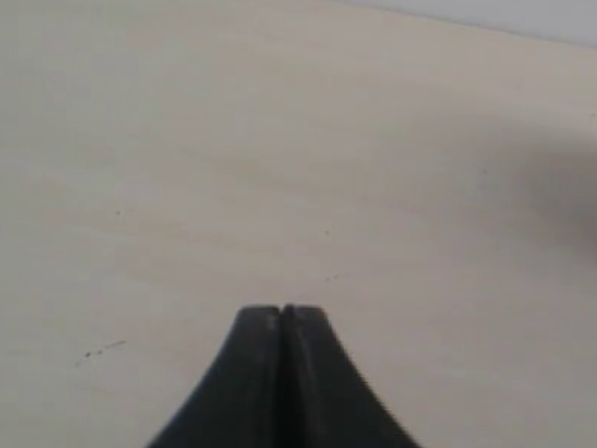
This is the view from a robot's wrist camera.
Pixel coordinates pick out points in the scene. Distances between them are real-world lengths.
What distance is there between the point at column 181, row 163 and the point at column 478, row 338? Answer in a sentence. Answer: I get 19.6 centimeters.
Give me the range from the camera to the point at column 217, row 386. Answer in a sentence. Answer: The camera is 9.1 centimeters from the point at column 217, row 386.
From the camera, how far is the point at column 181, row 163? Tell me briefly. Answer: Around 44.2 centimeters.
